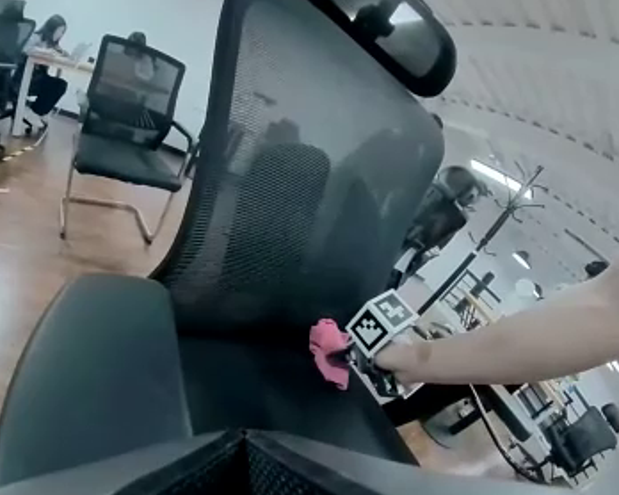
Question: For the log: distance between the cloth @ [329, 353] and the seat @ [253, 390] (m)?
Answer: 0.184

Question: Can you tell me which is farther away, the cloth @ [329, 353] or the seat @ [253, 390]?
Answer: cloth

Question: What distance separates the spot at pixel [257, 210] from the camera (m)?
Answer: 0.357

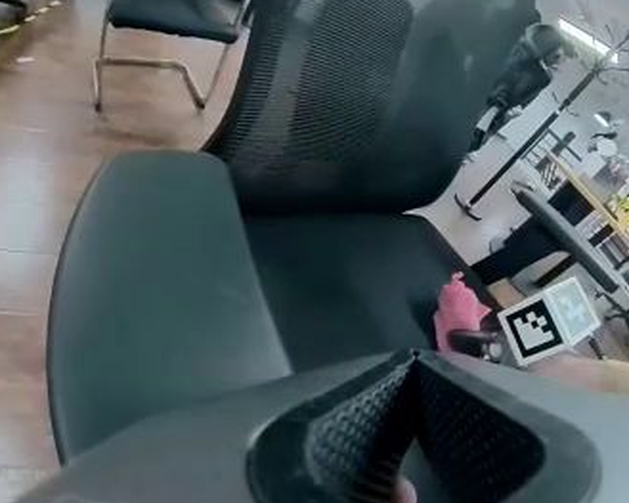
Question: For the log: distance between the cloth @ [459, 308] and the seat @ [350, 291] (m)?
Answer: 0.160

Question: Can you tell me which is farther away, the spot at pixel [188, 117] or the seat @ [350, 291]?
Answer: spot at pixel [188, 117]

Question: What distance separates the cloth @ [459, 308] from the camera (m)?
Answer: 0.379

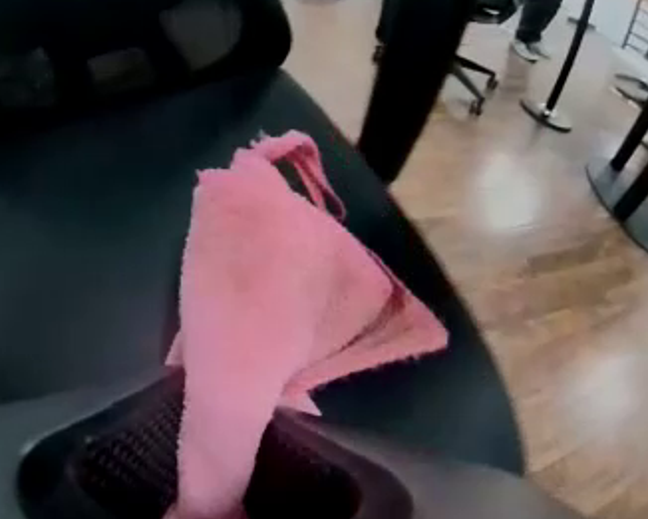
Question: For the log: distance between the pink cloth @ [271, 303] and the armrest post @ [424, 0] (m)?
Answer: 0.174

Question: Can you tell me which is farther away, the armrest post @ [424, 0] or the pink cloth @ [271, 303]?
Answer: armrest post

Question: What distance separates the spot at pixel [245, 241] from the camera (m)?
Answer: 0.093

